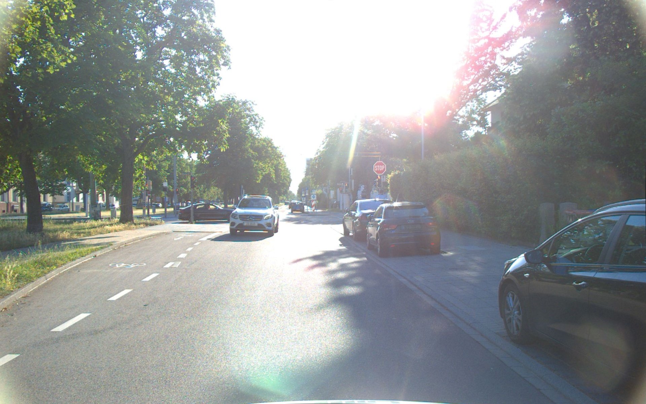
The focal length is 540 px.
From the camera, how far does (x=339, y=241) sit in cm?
2069

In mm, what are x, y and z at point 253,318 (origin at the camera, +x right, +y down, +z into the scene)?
(-989, 1500, 7135)

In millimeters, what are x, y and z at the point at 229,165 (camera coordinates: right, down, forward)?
(-11672, -3807, 64425)

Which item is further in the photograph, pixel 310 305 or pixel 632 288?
pixel 310 305

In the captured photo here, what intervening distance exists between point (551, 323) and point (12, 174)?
28419mm

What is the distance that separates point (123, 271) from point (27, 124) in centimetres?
977

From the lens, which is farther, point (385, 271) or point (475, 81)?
point (475, 81)

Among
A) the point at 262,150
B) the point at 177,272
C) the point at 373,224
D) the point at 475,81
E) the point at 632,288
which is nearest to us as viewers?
the point at 632,288

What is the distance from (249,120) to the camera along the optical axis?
75647mm

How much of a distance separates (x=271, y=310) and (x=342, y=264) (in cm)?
560

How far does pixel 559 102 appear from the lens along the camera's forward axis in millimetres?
18195

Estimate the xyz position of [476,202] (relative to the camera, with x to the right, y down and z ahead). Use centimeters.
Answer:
(523, 13, 1920)

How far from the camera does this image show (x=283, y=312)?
24.7ft

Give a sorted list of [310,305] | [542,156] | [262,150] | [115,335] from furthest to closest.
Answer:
[262,150], [542,156], [310,305], [115,335]

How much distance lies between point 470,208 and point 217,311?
14281mm

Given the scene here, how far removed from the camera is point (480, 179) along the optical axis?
730 inches

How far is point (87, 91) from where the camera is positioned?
18.1 meters

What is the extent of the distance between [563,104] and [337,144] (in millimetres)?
56277

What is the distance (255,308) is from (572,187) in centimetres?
1152

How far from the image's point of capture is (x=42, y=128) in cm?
1723

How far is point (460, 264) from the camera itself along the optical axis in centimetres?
1225

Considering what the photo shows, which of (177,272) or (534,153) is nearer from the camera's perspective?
(177,272)

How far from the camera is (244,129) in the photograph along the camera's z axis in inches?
2612
